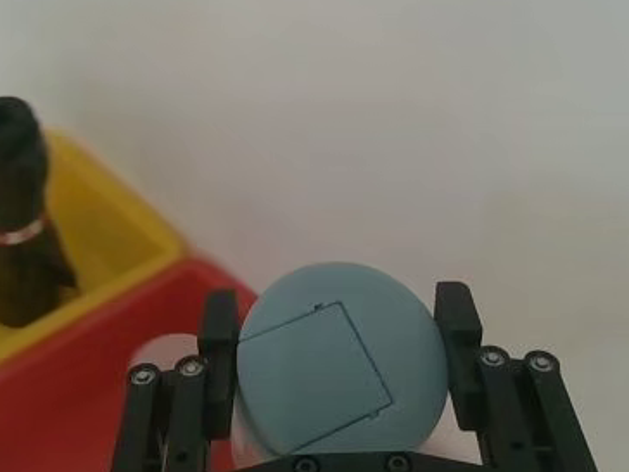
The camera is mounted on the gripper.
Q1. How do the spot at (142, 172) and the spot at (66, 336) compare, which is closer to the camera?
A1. the spot at (66, 336)

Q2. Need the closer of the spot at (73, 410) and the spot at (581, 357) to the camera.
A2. the spot at (581, 357)

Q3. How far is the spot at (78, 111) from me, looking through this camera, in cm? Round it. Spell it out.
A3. forty-eight centimetres

